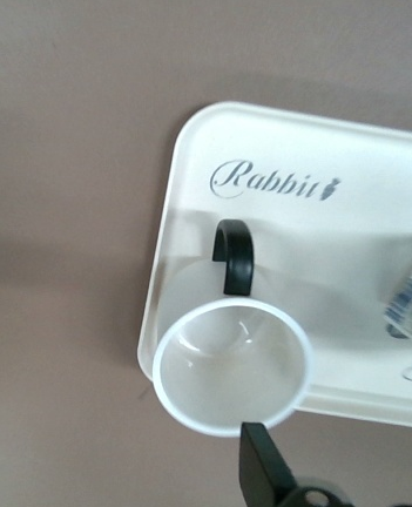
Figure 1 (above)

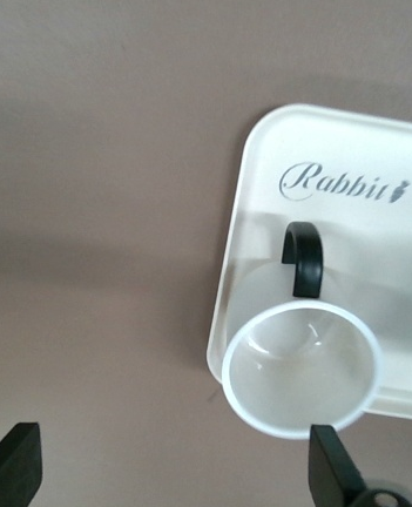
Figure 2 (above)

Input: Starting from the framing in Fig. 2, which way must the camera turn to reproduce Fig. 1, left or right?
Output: Right.
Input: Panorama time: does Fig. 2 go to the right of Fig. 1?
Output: No.
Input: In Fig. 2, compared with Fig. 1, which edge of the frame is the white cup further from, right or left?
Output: Left.
